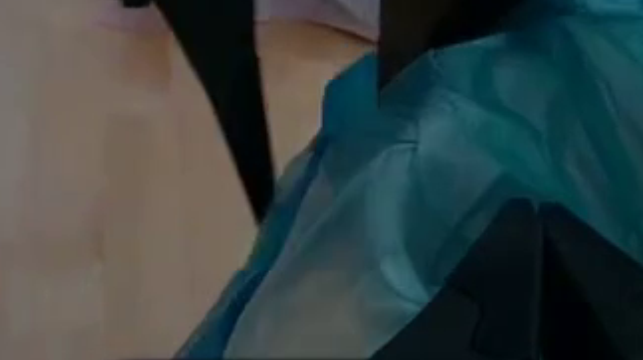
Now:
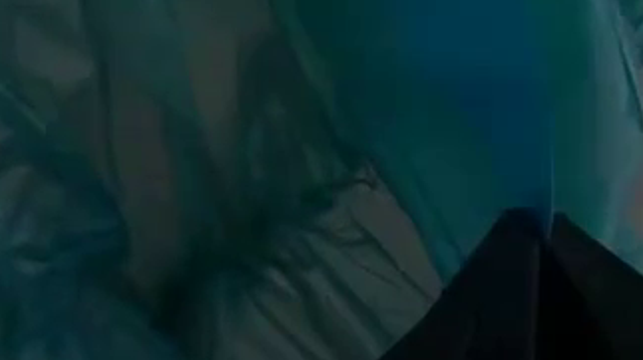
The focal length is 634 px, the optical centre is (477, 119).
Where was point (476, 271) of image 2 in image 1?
on the gripper
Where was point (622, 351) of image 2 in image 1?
on the gripper
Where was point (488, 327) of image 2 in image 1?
on the gripper
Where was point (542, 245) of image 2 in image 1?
on the gripper
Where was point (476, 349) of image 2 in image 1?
on the gripper
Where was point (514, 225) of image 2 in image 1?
on the gripper
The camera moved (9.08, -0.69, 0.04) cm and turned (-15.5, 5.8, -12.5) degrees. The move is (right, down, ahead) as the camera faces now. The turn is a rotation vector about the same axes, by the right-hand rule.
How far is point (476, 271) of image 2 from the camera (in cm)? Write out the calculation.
Same point in image 1: it moves with the camera, so can't triangulate
Depth ~ 7.7 cm
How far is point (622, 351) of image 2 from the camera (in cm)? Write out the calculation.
Same point in image 1: it moves with the camera, so can't triangulate
Depth ~ 5.8 cm
